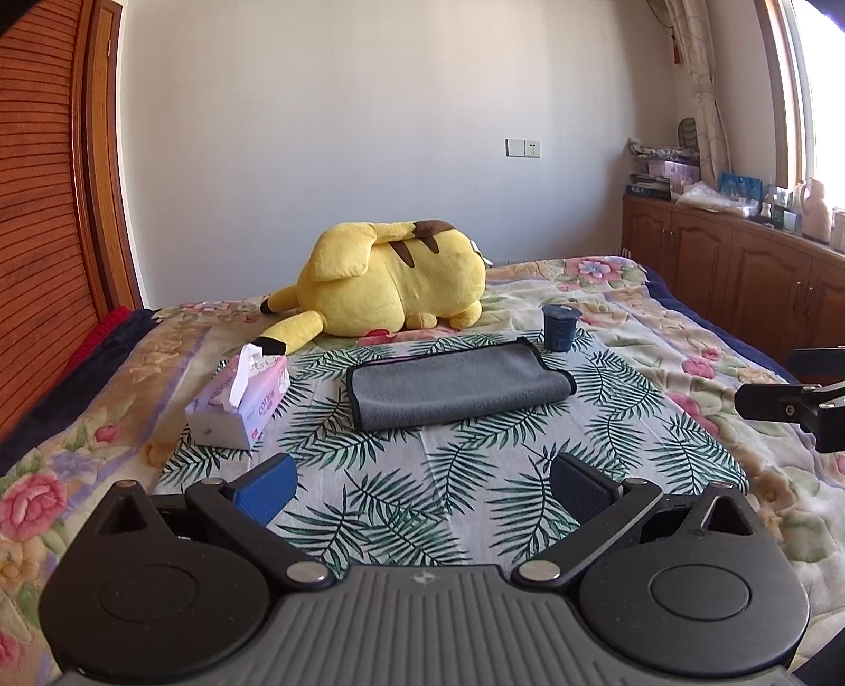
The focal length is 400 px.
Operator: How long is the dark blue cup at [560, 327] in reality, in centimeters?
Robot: My estimate is 8.0 centimeters.
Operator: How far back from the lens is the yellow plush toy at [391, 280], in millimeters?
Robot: Around 745 millimeters.
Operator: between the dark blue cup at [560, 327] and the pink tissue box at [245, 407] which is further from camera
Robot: Probably the dark blue cup.
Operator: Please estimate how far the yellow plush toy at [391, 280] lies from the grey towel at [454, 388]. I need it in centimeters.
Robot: Straight line: 31.1 centimeters.
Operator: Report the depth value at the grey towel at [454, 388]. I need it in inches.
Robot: That's 20.7 inches.
